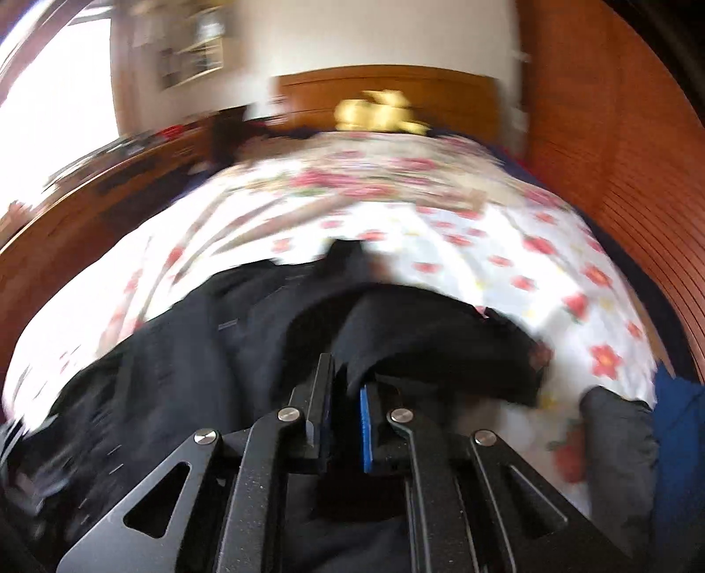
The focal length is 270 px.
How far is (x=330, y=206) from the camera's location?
62.3 centimetres

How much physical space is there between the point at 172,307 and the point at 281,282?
179mm

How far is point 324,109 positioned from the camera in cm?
136.4

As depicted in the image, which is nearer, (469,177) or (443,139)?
(469,177)

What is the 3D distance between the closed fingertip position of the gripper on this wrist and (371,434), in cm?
6.0

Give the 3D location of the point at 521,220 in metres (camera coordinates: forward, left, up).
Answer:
(0.474, -0.377, 0.164)

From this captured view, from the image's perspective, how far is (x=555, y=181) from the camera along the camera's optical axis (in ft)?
2.589

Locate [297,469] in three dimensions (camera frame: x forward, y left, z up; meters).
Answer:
(0.063, 0.013, -0.047)

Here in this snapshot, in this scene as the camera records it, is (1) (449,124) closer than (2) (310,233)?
No

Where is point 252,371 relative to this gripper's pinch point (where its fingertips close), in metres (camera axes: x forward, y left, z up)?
(0.148, 0.102, -0.045)

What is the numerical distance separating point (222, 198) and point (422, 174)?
0.670 metres

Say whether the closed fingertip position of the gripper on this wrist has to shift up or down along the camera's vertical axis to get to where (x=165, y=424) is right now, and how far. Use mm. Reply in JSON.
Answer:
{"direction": "down", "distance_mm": 99}

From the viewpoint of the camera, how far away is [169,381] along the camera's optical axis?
26.3cm

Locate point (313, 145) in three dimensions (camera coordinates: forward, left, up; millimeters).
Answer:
(1216, 157, 767)

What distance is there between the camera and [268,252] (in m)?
0.498

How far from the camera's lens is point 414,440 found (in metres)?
0.063

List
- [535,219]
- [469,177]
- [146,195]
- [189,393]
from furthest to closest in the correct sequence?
[146,195] → [469,177] → [535,219] → [189,393]

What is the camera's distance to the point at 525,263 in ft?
1.269

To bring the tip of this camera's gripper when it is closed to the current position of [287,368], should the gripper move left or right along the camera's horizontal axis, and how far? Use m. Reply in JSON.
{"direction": "left", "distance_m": 0.055}

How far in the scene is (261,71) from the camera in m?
1.296

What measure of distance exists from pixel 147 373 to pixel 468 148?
1.462 metres

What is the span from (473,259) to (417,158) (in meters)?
0.775

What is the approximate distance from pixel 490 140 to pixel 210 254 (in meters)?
1.616

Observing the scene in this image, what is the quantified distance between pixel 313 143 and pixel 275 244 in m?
0.985

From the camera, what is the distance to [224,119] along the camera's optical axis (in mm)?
1009

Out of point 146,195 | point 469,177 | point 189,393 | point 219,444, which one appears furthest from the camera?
point 146,195

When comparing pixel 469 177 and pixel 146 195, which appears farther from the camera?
pixel 146 195
